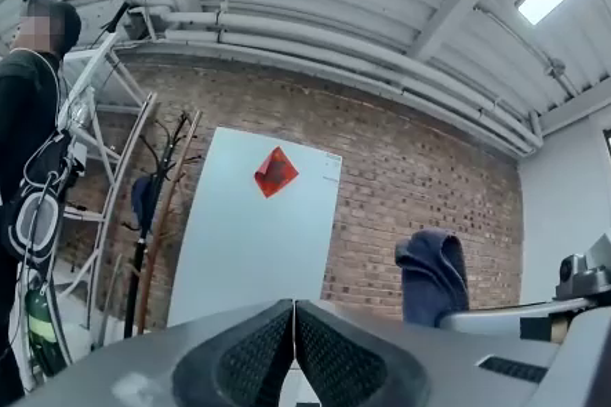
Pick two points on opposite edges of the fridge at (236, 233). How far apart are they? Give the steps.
Real size ≈ 52.1 cm
Opposite edges: (186, 223), (328, 252)
Size in pixels = √((328 - 186)² + (252 - 223)²) = 145 px
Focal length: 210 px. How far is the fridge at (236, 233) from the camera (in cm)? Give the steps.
Depth = focal length · real size / size in pixels = 210 · 52.1 / 145 = 75.5 cm
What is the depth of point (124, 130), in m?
1.338
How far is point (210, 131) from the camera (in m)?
1.416
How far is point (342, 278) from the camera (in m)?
1.328
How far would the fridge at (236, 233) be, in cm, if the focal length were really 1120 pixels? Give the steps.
Depth = focal length · real size / size in pixels = 1120 · 52.1 / 145 = 402.4 cm
